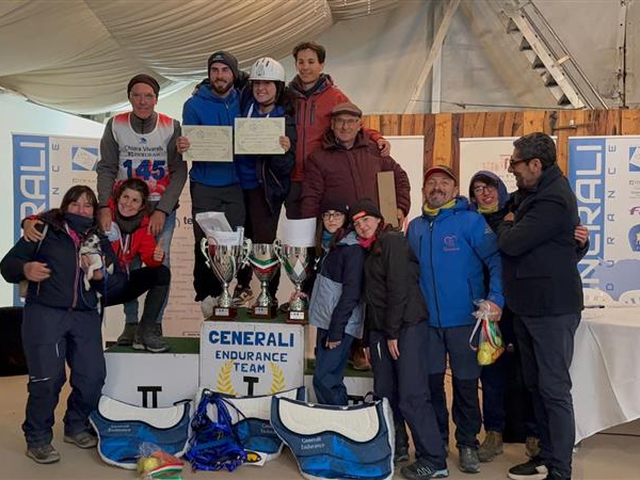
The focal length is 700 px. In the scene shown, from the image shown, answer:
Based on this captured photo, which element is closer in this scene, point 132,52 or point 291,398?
point 291,398

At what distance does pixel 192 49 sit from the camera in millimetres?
5951

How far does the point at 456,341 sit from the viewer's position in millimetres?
3127

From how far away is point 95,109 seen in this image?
278 inches

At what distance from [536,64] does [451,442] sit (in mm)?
4528

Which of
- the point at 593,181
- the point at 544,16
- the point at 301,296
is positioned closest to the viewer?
the point at 301,296

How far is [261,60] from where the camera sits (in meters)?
3.62

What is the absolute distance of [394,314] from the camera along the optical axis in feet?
9.96

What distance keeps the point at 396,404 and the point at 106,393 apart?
146 centimetres

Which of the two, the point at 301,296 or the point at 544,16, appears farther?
the point at 544,16

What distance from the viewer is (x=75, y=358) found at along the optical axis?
3.31 metres

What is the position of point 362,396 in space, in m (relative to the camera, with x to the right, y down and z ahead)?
(0.20, 0.76, 3.42)

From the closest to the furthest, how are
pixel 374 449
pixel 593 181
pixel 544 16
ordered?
pixel 374 449, pixel 593 181, pixel 544 16

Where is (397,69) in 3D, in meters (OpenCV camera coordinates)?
(0.81, -1.80, 7.43)

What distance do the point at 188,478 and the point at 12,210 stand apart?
484cm

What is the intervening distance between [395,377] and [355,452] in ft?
1.26

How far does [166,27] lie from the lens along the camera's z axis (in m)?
5.52

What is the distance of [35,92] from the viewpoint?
6.34 meters

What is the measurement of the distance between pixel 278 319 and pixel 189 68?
11.3 ft

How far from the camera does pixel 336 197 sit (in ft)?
11.7

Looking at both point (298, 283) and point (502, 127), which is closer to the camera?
point (298, 283)

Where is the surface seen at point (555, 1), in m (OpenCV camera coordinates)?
(2.32, -2.35, 7.00)

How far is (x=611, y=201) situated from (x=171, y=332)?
150 inches
